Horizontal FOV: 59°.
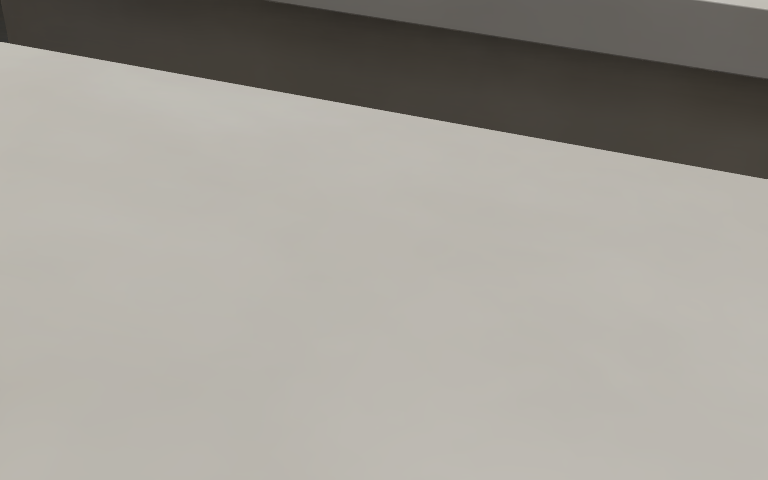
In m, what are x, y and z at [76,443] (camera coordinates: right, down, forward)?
(-0.069, 0.046, 0.152)

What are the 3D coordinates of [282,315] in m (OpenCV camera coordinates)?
(-0.030, 0.022, 0.198)

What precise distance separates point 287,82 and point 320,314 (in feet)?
2.17

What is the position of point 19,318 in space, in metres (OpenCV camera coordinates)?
(-0.100, 0.022, 0.186)

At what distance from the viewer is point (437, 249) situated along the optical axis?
0.24 meters

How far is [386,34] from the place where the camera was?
76.0cm

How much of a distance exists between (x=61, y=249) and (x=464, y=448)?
0.463ft

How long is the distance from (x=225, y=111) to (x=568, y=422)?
225 millimetres

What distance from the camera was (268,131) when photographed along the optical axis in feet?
1.02

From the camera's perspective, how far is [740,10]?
1.943 feet

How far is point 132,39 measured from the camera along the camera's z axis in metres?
0.84

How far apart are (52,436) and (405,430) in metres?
0.08

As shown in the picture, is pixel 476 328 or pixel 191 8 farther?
pixel 191 8

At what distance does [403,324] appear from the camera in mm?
199

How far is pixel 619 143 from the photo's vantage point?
0.76m

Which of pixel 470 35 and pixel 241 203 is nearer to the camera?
pixel 241 203

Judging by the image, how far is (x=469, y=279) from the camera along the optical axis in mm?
223

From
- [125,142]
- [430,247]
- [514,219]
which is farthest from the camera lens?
[125,142]

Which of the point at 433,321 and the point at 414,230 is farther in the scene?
the point at 414,230

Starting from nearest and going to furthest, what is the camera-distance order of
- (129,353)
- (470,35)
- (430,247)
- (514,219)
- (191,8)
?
(129,353) < (430,247) < (514,219) < (470,35) < (191,8)

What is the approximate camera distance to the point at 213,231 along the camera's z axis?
233 mm

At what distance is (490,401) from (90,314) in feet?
0.37

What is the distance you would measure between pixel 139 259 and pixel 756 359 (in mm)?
190
